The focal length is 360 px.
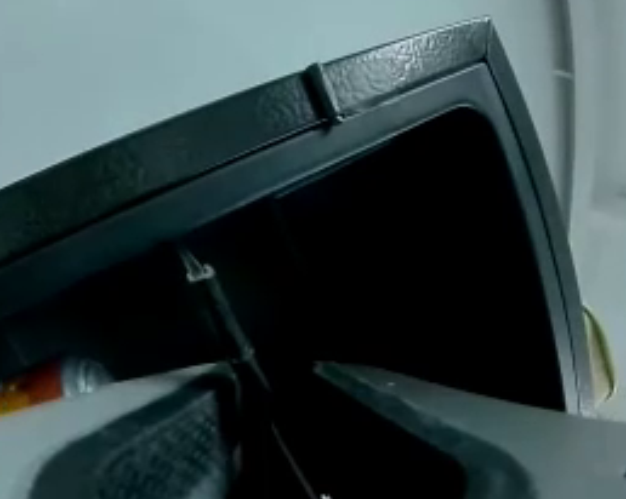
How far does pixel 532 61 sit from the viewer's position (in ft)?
4.335

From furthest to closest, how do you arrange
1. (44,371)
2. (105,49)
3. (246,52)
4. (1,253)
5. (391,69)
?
1. (246,52)
2. (105,49)
3. (44,371)
4. (391,69)
5. (1,253)

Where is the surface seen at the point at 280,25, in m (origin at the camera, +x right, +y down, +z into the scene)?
(-0.070, -0.532, 0.763)

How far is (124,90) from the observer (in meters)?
0.650

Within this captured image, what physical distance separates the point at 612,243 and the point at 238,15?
224.6 cm

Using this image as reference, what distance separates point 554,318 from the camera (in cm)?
18.4

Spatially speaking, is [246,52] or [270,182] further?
[246,52]

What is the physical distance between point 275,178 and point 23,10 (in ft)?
2.602

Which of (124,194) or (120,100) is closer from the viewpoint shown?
(124,194)

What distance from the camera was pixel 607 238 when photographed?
5.987 ft

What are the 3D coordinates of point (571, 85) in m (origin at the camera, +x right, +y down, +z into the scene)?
(1.295, -0.751, 1.505)

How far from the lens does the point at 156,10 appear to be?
2.028ft

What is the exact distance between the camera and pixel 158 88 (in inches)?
26.94

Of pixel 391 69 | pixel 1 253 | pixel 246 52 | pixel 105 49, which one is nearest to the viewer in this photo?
pixel 1 253

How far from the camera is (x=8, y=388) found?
16.4cm

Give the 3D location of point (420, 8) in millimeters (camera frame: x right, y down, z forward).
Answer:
(347, -721, 950)

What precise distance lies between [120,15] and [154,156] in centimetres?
74.5

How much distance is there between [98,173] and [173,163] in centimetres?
2.2

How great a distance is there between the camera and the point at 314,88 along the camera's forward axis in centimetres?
11.6

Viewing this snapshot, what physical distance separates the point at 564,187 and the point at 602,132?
0.360m

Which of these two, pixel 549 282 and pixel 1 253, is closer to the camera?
pixel 1 253

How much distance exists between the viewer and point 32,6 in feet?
1.617
